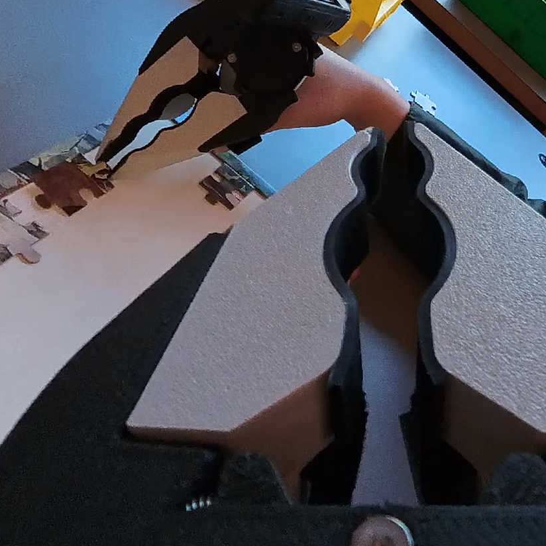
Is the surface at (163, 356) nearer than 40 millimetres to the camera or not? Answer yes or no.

no

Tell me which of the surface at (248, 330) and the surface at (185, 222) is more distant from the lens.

the surface at (185, 222)

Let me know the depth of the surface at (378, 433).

around 383 millimetres

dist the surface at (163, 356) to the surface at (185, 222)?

around 321 millimetres

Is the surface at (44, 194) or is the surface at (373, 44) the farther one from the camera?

the surface at (373, 44)

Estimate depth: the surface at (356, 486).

around 358 millimetres

